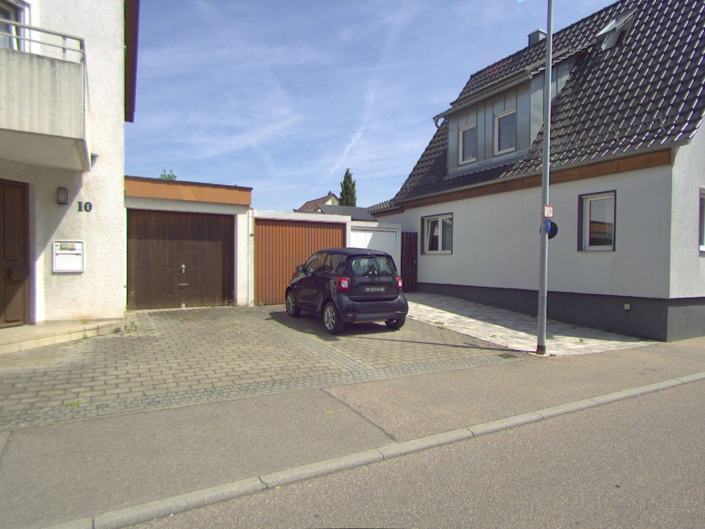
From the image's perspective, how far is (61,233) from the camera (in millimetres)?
7140

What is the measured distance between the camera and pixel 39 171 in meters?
7.00

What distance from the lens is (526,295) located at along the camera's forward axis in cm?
1197

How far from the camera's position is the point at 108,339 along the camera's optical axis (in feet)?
21.5

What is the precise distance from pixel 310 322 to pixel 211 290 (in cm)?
343

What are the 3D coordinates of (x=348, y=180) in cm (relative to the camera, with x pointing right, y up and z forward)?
(-38, 776, 4168)

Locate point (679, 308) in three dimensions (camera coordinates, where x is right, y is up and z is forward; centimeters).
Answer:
(718, -93, 942)

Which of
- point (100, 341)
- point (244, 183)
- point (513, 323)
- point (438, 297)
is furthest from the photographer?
point (438, 297)

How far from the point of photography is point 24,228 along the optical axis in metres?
6.90

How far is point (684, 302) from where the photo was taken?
9474mm

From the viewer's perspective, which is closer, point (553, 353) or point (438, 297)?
point (553, 353)

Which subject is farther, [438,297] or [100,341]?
[438,297]

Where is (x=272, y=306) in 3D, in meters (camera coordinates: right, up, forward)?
(-1.92, -0.97, 10.47)

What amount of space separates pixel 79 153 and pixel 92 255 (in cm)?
183

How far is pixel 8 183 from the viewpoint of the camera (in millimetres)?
6654

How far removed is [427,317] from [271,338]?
3.92 metres

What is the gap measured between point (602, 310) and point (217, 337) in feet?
28.3

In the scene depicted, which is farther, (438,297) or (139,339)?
(438,297)

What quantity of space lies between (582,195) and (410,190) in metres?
6.71

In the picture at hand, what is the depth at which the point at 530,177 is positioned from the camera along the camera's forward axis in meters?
11.6

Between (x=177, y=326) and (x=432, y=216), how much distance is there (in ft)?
34.1

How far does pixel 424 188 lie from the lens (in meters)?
15.4

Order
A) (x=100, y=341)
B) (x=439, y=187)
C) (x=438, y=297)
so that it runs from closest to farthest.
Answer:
1. (x=100, y=341)
2. (x=438, y=297)
3. (x=439, y=187)
